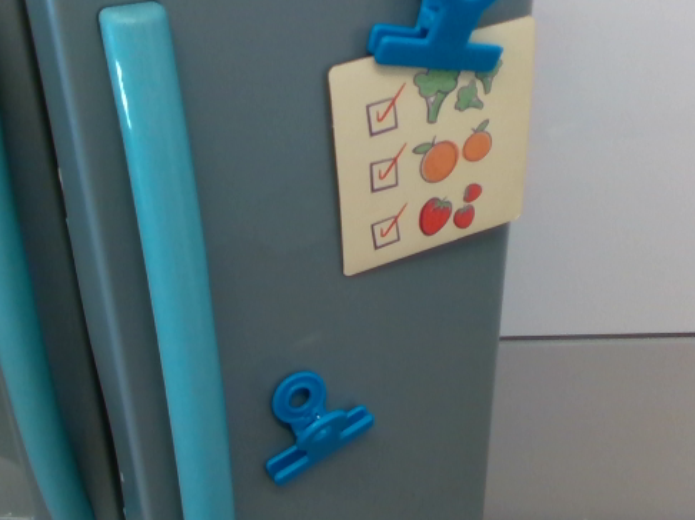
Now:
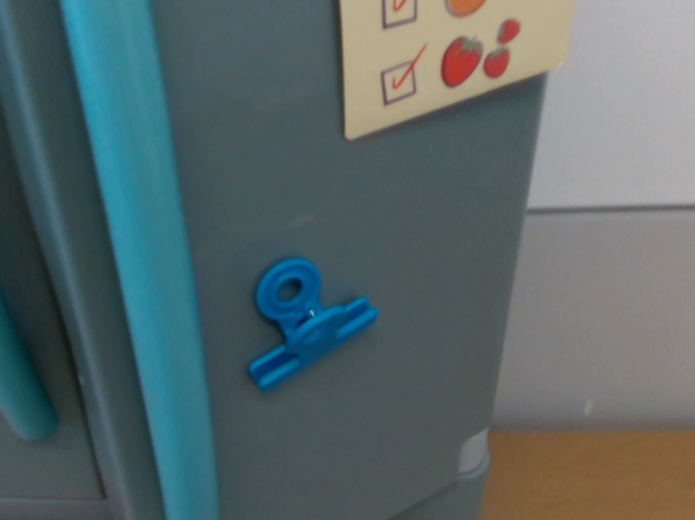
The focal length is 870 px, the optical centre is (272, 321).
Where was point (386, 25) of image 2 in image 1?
[374, 189]
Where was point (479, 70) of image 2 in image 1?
[450, 222]
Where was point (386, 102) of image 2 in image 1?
[376, 247]
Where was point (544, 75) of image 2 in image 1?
[505, 225]
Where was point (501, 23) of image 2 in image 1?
[466, 187]
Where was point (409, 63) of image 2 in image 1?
[393, 217]
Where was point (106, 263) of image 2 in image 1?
[152, 373]
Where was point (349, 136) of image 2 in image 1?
[347, 273]
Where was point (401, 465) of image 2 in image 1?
out of view
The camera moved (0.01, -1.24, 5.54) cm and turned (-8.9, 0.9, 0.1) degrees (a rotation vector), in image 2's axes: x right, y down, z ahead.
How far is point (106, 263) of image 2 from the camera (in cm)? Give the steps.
Match in image 1: (152, 373)
Lens distortion: small
With the camera's turn undone = (152, 373) rotated by (8.9, -0.9, -0.1) degrees = (138, 238)
Disparity in x = 138 - 106 = 32 px
Pixels from centre = 138 - 272 = -134 px
Depth = (focal length * move right - pixels from centre * move ahead) / disparity = (870 * 0.01 - (-134) * 5.54) / 32 = (8.7 - (-742.36)) / 32 = 751.06 / 32 = 23.5 cm
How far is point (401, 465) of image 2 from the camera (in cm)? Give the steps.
Match in image 1: out of view, so can't triangulate
Depth ≈ 35.0 cm
